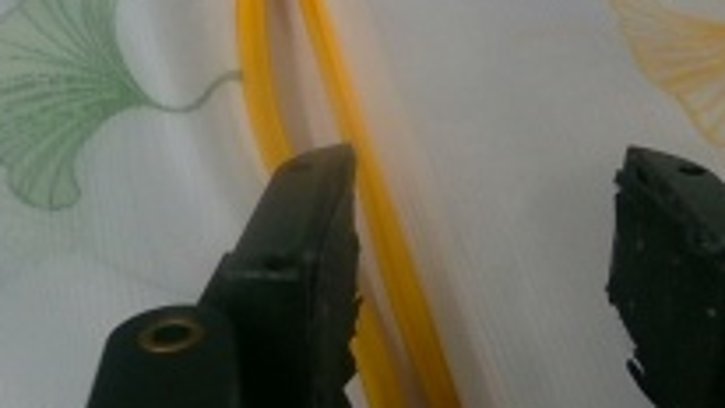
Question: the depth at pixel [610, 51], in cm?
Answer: It's 15.8 cm away.

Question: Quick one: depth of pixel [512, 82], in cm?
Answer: Somewhere near 15.6 cm.

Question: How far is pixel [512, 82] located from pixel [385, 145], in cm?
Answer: It's about 3.0 cm.

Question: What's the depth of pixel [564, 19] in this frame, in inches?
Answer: Approximately 6.3 in.

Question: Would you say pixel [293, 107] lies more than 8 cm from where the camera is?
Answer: yes

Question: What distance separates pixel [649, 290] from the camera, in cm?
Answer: Somewhere near 8.9 cm.

